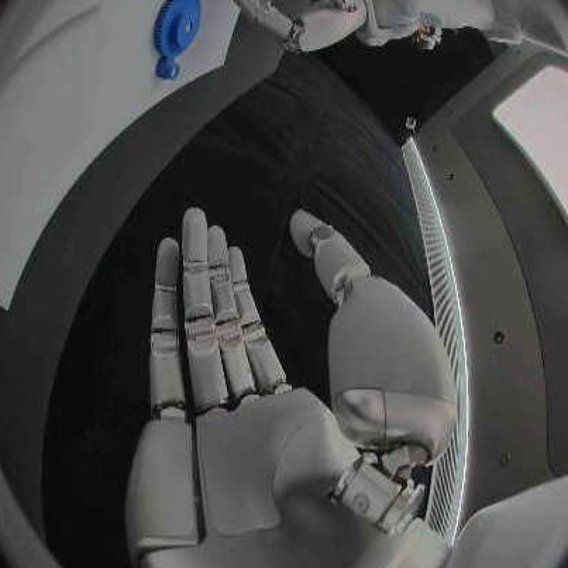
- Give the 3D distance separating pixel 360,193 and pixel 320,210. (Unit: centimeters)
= 42.6
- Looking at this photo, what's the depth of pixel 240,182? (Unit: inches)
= 28.0
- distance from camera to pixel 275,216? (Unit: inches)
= 29.3
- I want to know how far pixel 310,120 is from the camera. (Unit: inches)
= 42.7
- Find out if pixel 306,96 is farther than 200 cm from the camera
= nope
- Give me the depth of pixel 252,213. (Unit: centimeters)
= 70.0
